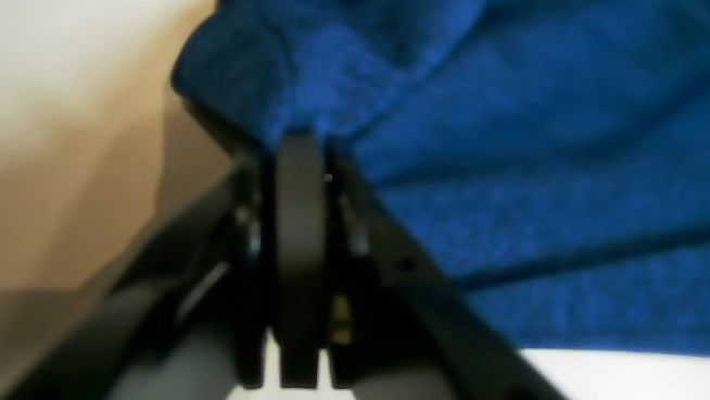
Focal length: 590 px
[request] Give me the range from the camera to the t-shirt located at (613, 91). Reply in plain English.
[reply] In this image, the depth of the t-shirt located at (613, 91) is roughly 16.0 centimeters.
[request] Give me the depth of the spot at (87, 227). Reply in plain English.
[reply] The z-distance from the camera to the spot at (87, 227) is 15.2 centimeters.
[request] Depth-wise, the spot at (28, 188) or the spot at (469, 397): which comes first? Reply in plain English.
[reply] When the spot at (28, 188) and the spot at (469, 397) are compared by distance to the camera, the closer is the spot at (469, 397).
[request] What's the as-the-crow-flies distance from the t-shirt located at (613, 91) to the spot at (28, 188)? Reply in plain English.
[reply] distance from the t-shirt located at (613, 91) to the spot at (28, 188) is roughly 15.7 centimeters
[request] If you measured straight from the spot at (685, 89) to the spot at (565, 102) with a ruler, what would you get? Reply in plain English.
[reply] Measured in 3D, the distance from the spot at (685, 89) to the spot at (565, 102) is 3.2 centimeters.
